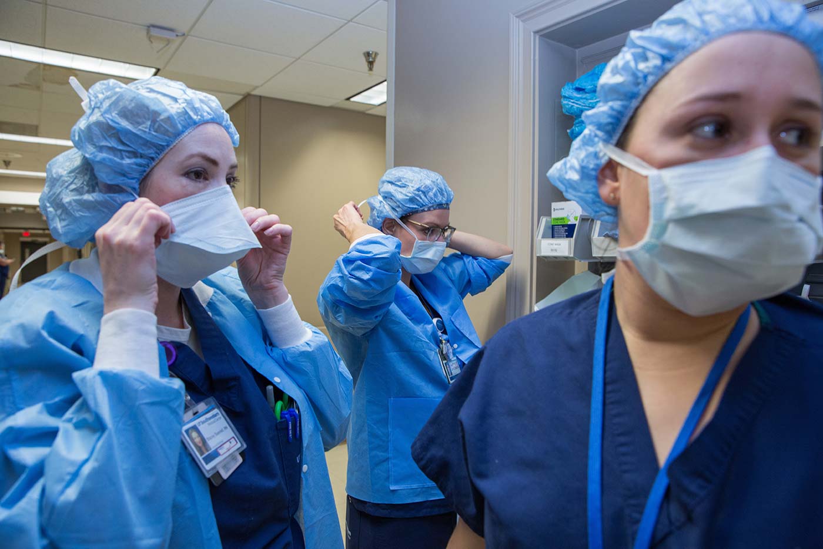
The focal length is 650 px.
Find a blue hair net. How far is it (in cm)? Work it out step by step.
Position in the image: (119, 149)
Opposite edges: (47, 220), (185, 86)
Size in the image = √((185 - 47)² + (220 - 86)²) = 192 px
True size ≈ 26.6 cm
Distance = focal length · true size / size in the image = 650 · 26.6 / 192 = 90.1 cm
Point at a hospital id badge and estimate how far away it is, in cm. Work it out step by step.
Position in the image: (212, 440)
Opposite edges: (197, 402), (227, 477)
Size in the image = √((227 - 197)² + (477 - 402)²) = 81 px
True size ≈ 10.9 cm
Distance = focal length · true size / size in the image = 650 · 10.9 / 81 = 87.5 cm
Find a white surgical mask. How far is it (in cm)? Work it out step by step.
Position in the image: (203, 236)
Opposite edges: (164, 279), (236, 201)
Size in the image = √((236 - 164)² + (279 - 201)²) = 106 px
True size ≈ 15.0 cm
Distance = focal length · true size / size in the image = 650 · 15.0 / 106 = 92.0 cm
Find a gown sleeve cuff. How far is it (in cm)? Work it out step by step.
Position in the image: (129, 342)
Opposite edges: (116, 310), (154, 376)
Size in the image = √((154 - 116)² + (376 - 310)²) = 76 px
True size ≈ 9.2 cm
Distance = focal length · true size / size in the image = 650 · 9.2 / 76 = 78.7 cm
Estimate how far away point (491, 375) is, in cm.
80.7
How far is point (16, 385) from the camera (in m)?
0.754
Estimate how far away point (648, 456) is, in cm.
66.7
